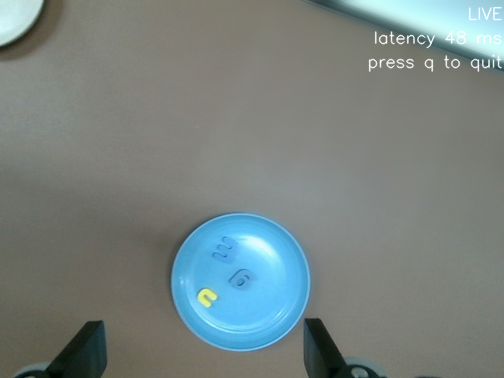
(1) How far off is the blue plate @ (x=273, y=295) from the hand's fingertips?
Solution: 35.0 cm.
